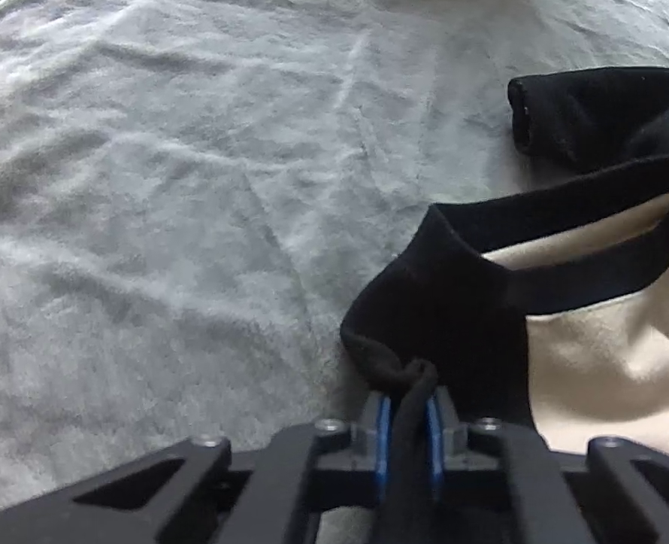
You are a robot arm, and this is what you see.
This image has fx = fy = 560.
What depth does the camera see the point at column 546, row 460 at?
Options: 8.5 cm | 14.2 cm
8.5 cm
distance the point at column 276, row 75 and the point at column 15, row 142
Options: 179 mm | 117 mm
117 mm
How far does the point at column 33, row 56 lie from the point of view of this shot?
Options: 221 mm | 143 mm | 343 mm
221 mm
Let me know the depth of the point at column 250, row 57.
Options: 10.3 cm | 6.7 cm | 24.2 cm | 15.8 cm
24.2 cm
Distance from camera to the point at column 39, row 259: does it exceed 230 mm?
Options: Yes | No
No
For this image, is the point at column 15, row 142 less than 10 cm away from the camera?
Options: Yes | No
No
